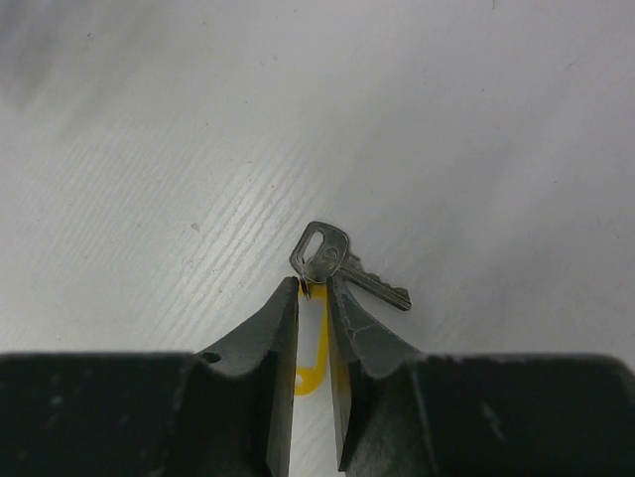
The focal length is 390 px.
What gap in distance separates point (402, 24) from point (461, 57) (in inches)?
1.11

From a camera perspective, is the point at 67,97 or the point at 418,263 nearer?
the point at 418,263

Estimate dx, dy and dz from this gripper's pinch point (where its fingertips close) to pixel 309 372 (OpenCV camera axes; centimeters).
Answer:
(-0.2, 3.8, 1.1)

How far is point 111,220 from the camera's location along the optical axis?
6.93 inches

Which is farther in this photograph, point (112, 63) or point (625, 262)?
point (112, 63)

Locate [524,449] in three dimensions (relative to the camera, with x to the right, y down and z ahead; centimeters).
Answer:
(1.6, 1.6, 2.9)

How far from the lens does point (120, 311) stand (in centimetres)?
17.4

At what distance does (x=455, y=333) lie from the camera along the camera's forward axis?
0.500 ft

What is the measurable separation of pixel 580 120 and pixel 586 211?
0.115ft

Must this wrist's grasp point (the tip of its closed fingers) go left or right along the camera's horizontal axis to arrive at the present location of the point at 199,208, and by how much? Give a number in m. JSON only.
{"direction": "left", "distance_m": 0.050}

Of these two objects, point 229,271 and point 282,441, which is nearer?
point 282,441

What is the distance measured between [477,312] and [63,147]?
19.9cm

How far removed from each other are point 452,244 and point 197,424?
0.135 meters

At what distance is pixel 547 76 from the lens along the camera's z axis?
0.151 m

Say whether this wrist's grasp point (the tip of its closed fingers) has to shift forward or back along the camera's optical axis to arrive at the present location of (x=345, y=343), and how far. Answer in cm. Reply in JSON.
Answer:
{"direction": "back", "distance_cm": 6.5}

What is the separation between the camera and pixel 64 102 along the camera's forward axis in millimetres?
182

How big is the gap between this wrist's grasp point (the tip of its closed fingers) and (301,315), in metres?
0.020

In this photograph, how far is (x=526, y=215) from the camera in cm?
15.0

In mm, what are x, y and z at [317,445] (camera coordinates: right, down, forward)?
(0, 85, 159)

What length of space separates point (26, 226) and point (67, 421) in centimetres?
19.5

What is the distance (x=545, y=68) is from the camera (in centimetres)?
15.1

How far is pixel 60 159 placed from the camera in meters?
0.181

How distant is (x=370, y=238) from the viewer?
0.520 ft

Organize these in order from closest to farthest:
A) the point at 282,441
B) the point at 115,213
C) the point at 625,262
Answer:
1. the point at 282,441
2. the point at 625,262
3. the point at 115,213

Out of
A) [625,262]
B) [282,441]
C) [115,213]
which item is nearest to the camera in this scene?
[282,441]

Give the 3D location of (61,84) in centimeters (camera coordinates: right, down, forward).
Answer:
(-12.2, -7.4, 18.2)

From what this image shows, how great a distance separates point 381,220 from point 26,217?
0.167 metres
